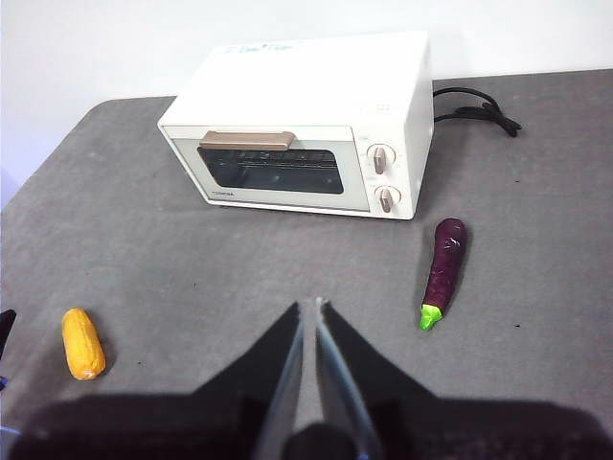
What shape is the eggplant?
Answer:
The eggplant is long and slender, with rounded ends.
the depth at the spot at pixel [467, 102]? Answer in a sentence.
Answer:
Seen from the camera, the spot at pixel [467, 102] lies at a depth of 81.7 centimetres.
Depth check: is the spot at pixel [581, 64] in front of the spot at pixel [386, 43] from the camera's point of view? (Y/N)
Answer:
N
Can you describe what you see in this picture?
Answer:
A toaster oven with two knobs sits at the back of a grey surface, with an eggplant and a yellow, corn-like object lying in front of it and your blurry dark gripper at the bottom edge.
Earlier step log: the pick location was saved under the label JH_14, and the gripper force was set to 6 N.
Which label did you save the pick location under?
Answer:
Label JH_14
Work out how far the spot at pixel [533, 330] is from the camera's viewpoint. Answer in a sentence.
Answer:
The spot at pixel [533, 330] has a depth from the camera of 52.3 centimetres.
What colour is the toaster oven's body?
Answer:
The toaster oven's body is white.
